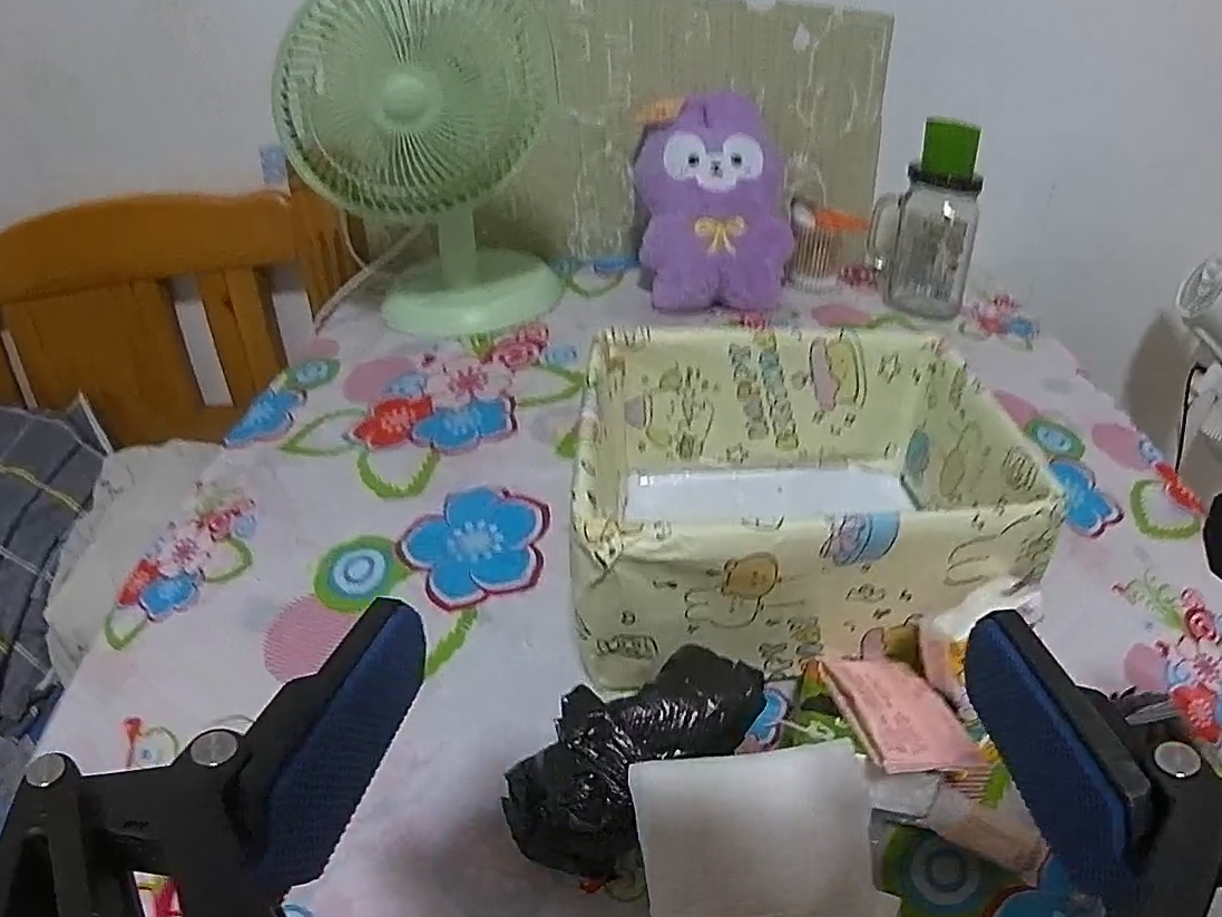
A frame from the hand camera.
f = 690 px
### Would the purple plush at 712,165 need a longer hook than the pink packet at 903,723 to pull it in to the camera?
Yes

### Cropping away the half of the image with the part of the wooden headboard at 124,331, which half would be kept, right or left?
Right

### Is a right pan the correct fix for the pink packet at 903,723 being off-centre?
Yes

